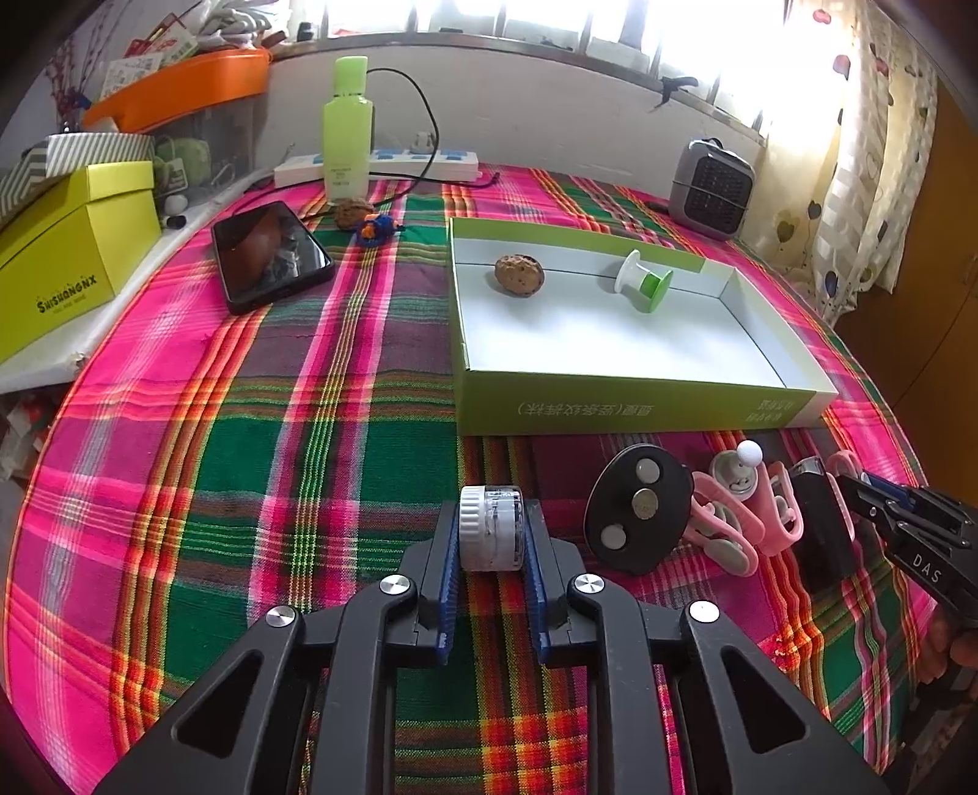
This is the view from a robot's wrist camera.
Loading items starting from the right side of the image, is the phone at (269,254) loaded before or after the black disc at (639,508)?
after
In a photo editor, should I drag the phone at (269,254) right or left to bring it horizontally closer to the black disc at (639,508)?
right
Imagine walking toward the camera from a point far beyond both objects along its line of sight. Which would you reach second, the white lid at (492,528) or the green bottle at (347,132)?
the white lid
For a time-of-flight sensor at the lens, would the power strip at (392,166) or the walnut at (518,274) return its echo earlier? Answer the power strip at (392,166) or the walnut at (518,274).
the walnut
